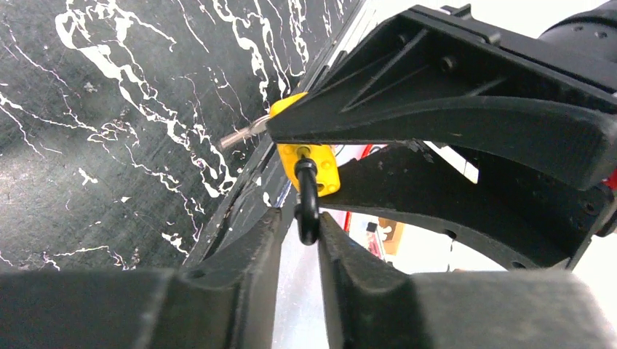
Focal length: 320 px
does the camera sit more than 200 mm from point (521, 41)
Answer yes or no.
no
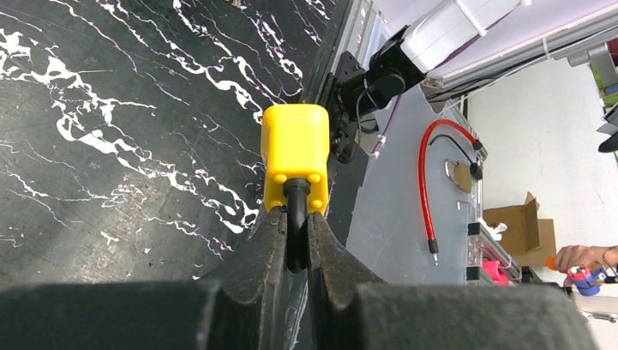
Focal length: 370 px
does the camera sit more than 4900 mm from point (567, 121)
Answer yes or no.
no
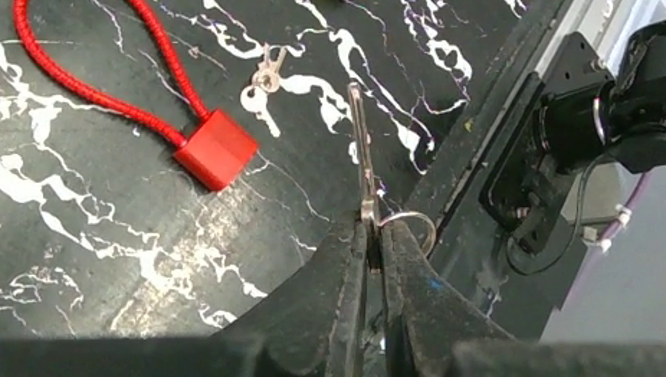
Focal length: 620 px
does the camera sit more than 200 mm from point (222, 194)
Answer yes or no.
yes
